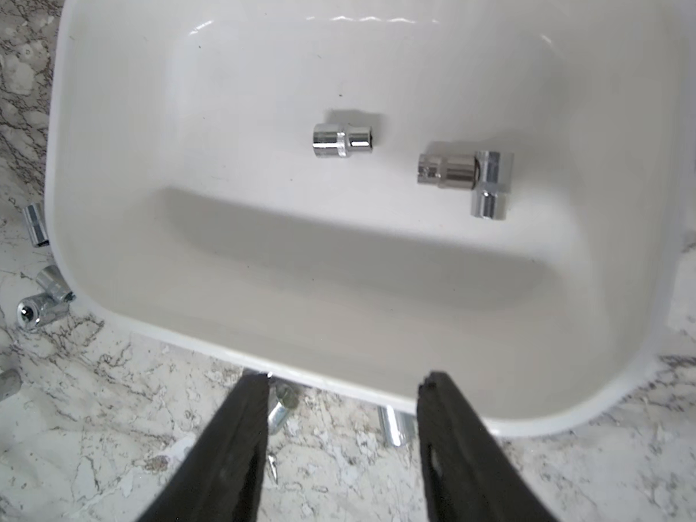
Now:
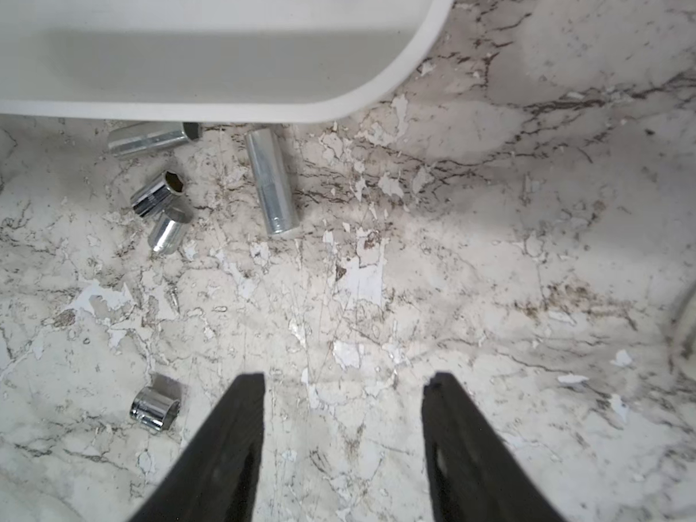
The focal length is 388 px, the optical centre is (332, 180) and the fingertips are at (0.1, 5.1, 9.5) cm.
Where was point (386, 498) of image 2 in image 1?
out of view
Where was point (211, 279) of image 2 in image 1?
[312, 457]
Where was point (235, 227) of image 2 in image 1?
[342, 412]
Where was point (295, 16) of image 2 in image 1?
[423, 222]
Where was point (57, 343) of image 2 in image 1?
[146, 486]
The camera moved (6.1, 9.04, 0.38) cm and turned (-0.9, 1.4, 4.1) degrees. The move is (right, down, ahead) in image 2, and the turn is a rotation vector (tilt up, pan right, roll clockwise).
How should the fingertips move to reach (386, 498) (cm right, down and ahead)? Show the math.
Same point in image 1: out of view, so can't triangulate
Depth ≈ 19.3 cm
Right of the camera ≈ 2.7 cm
Down from the camera ≈ 14.8 cm
From the fingertips = (right, down, depth) - fingertips = (2.7, 14.8, 19.3) - (0.1, 5.1, 9.5) = (2.6, 9.7, 9.8) cm
Between the fingers? no
